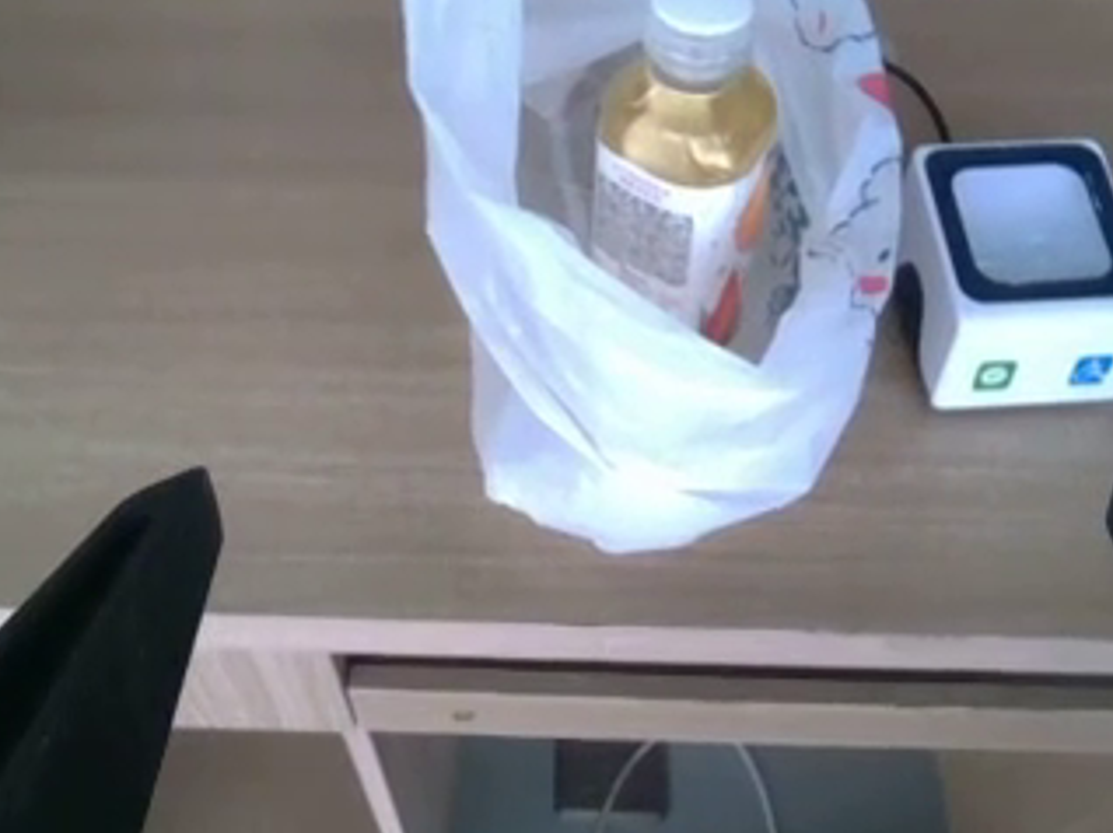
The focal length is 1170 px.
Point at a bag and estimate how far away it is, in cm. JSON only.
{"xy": [624, 425], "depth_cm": 40.9}
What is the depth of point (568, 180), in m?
0.620
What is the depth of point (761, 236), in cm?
49.2
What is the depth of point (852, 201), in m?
0.477
